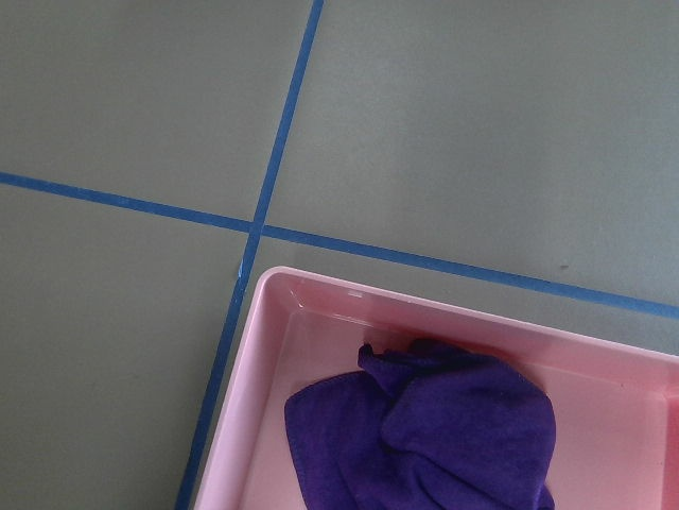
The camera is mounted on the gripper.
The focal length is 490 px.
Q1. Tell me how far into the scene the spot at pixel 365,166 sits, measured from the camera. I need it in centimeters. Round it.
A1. Around 43 cm

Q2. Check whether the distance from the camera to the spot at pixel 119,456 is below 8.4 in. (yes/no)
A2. No

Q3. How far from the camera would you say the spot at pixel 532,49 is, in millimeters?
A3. Around 462 mm

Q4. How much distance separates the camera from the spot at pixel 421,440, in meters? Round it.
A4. Around 0.34 m

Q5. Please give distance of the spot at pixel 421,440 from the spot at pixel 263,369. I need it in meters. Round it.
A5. Around 0.12 m

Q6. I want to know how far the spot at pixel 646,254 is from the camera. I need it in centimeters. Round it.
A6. Around 41 cm

